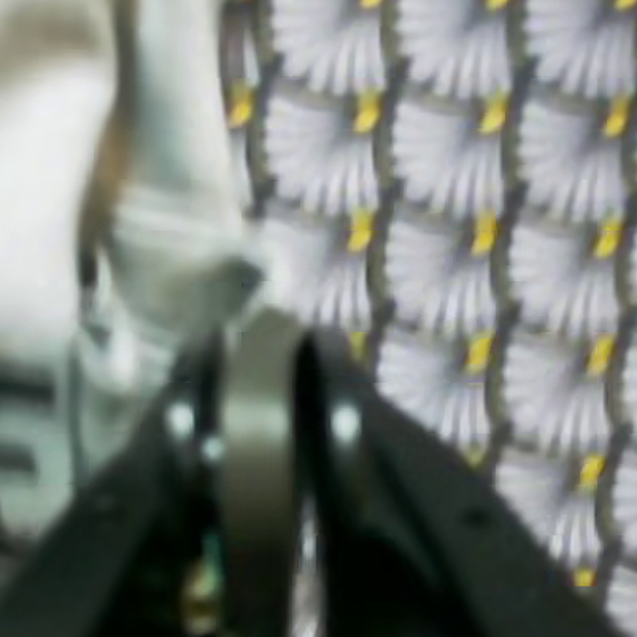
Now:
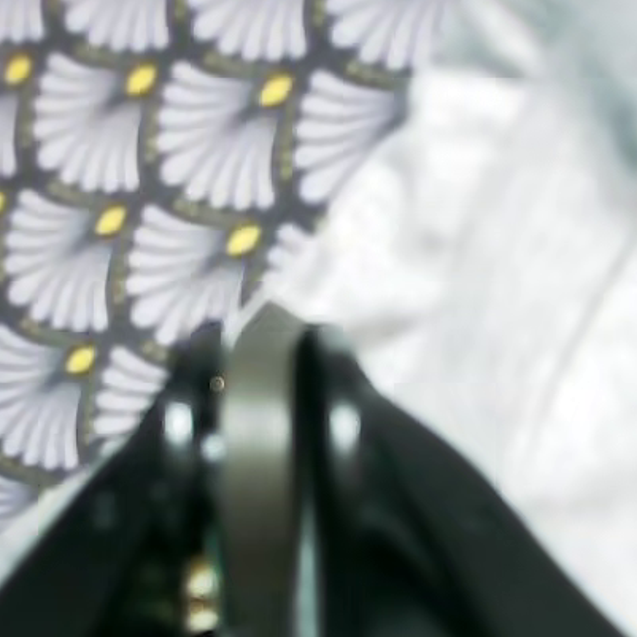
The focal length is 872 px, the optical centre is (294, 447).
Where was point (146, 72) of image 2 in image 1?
out of view
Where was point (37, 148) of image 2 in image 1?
out of view
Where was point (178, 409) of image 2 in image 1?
on the gripper
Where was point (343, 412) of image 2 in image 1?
on the gripper
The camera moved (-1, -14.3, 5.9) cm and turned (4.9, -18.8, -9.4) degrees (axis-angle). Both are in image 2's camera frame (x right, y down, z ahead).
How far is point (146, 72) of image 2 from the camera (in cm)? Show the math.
Match in image 1: out of view, so can't triangulate
Depth by eye ≈ 16.8 cm
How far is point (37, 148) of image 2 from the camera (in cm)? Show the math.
Match in image 1: out of view, so can't triangulate
Depth by eye ≈ 17.6 cm
